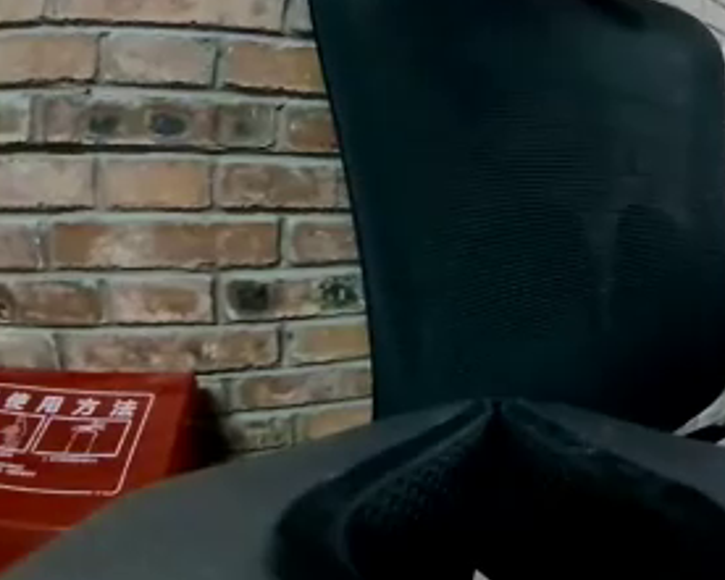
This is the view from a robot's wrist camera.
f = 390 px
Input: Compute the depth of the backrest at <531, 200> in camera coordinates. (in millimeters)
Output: approximately 312 mm
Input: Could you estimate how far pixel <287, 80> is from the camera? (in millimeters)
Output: approximately 395 mm
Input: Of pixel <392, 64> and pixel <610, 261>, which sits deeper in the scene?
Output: pixel <610, 261>
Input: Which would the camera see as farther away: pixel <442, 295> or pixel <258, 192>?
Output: pixel <258, 192>
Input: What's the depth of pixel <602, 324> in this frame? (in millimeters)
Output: approximately 348 mm
